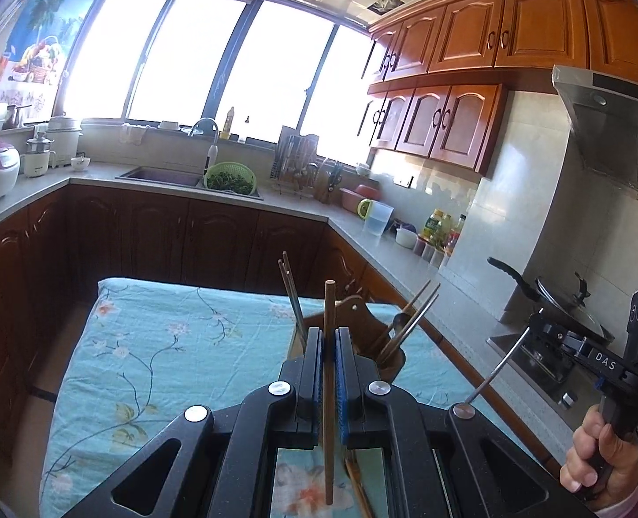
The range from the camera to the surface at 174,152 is 1.46 m.
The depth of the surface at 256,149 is 1.64 m.
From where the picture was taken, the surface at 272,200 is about 1.40 m away.
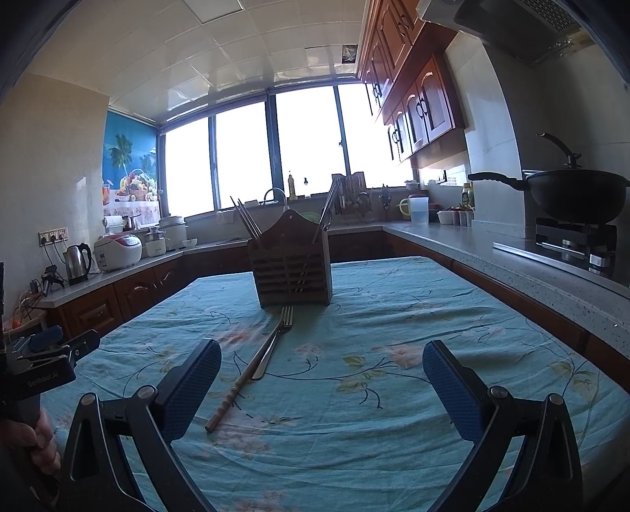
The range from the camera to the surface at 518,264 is 0.34 m.
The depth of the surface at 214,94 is 1.80 m.
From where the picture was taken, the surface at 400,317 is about 0.35 m away.
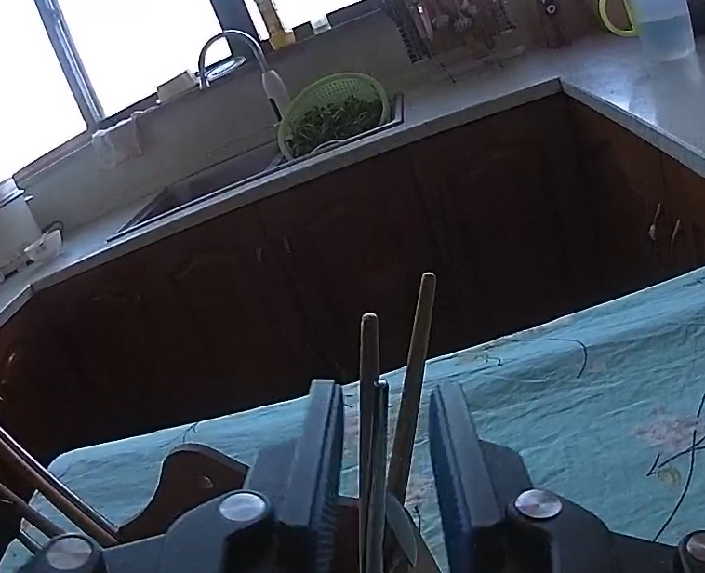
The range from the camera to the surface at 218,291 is 1.35 m.
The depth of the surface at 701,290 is 0.42 m.
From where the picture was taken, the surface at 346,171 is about 1.20 m away.
